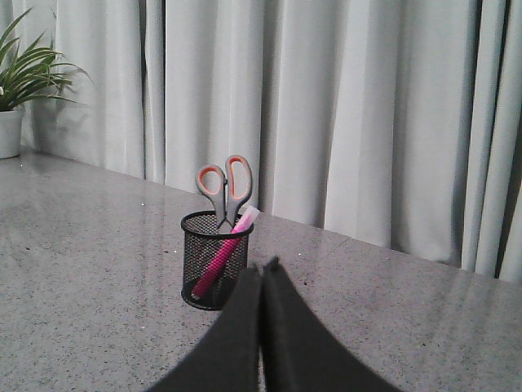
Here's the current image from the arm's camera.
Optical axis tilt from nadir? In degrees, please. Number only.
74
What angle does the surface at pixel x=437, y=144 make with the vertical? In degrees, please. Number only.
2
